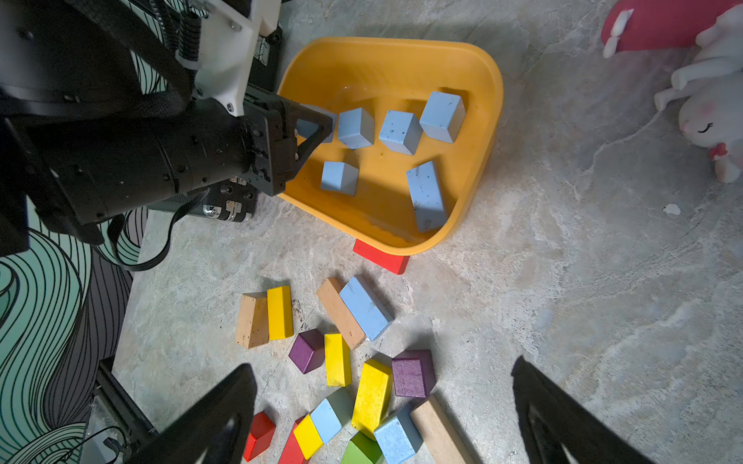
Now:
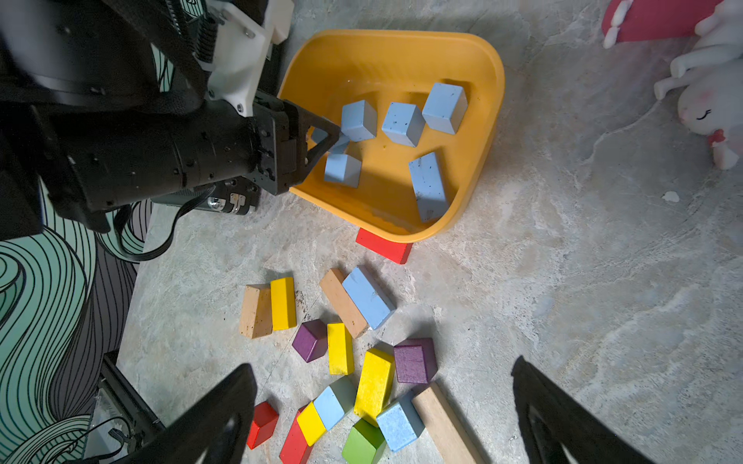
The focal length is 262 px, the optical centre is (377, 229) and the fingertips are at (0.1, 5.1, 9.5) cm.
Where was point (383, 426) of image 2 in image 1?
[381, 440]
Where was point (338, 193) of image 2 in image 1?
[335, 201]
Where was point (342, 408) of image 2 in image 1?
[339, 421]
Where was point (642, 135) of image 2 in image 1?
[643, 146]
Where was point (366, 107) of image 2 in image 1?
[363, 115]
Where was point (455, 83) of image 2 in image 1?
[453, 91]
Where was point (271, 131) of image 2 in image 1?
[264, 130]
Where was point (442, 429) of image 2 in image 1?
[441, 444]
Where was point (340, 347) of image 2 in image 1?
[337, 357]
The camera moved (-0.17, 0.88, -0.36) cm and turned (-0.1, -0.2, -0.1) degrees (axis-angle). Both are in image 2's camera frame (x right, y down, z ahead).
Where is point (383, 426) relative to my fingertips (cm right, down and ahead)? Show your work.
Match in image 1: (381, 440)
Lens distortion: small
Corrected for the turn = (381, 440) rotated by (0.1, 0.2, 0.1) degrees = (382, 439)
Parallax in y = 439 - 426 = 13 px
Pixels from centre = 439 - 229 = 210 px
Depth = (focal length · move down - pixels from centre · move ahead) / parallax = (262 · 0.88 - 210 · (-0.36)) / 13 = (230.56 - (-75.6)) / 13 = 306.16 / 13 = 23.6 cm
Right of the camera ≈ 0.5 cm
Down from the camera ≈ 16.6 cm
Offset = (right, down, depth) - fingertips = (0.5, 16.6, 23.6) - (0.1, 5.1, 9.5) = (0.4, 11.5, 14.1) cm
If I closed now, would that point be between the fingertips? no
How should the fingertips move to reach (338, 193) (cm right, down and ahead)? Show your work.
Match in image 1: (335, 201)
Lens distortion: small
Corrected for the turn = (335, 201) rotated by (0.1, 0.2, 0.1) degrees = (336, 200)
Parallax in y = 200 - 193 = 7 px, too small to triangulate
Depth by eye ≈ 31.5 cm
Right of the camera ≈ -4.7 cm
Down from the camera ≈ -4.0 cm
Offset = (right, down, depth) - fingertips = (-4.7, -4.0, 31.5) - (0.1, 5.1, 9.5) = (-4.8, -9.1, 22.0) cm
If I closed now, would that point be between the fingertips? no
